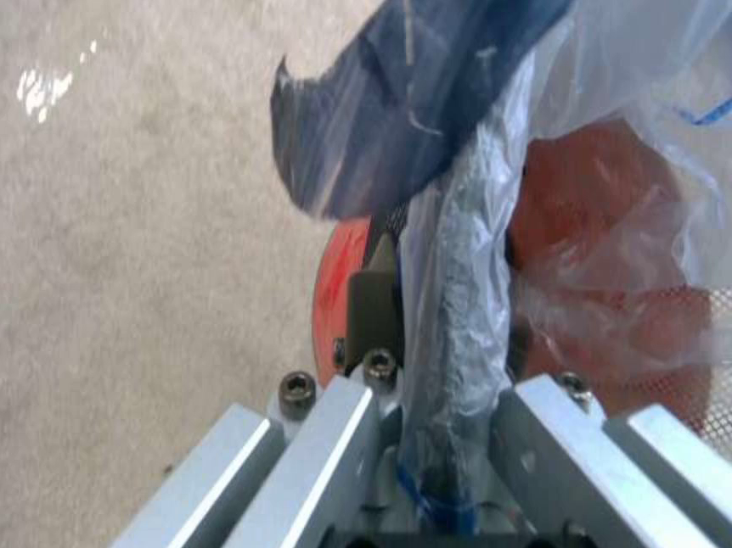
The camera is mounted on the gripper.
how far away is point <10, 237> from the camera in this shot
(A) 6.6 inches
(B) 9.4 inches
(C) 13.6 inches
(C)
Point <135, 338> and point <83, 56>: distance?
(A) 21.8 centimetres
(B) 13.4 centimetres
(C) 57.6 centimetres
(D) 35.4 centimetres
(A)
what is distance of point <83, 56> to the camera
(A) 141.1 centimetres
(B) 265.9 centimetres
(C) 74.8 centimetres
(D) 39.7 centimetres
(D)
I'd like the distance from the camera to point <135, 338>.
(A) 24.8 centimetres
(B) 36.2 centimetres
(B)
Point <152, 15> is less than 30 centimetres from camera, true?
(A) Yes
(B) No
(B)
